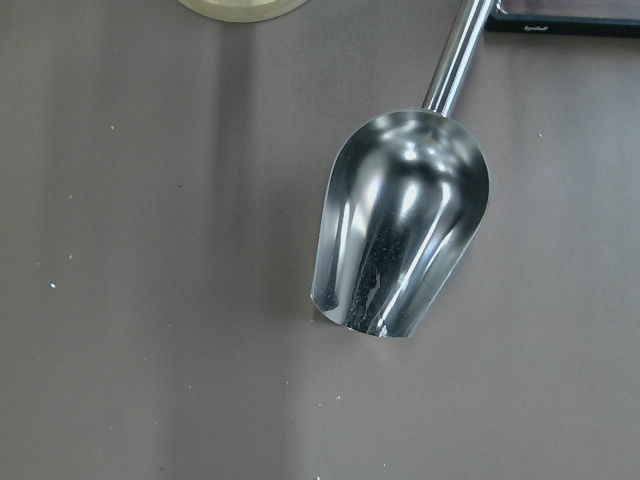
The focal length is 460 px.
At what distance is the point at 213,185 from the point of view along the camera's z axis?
32.5cm

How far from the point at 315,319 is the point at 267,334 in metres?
0.034

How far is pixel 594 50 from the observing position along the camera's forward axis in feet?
1.057

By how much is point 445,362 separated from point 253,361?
5.12 inches

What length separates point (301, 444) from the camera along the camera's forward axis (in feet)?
1.022

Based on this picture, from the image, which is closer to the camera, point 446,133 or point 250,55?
point 446,133

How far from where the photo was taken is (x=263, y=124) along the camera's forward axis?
326 mm

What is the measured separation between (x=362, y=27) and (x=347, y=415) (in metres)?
0.270

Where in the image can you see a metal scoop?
(405, 235)

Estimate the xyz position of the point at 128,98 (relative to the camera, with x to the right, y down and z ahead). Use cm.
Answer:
(-13.8, -10.0, 33.1)

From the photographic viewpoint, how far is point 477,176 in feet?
0.944

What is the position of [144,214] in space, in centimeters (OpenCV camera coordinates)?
(-12.4, -1.7, 32.5)

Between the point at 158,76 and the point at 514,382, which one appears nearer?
the point at 514,382

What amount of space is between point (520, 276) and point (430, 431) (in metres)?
0.121

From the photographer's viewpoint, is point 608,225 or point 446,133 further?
point 608,225

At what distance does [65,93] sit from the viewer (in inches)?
13.09

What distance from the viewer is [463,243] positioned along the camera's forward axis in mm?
301

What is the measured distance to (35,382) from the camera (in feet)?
1.051
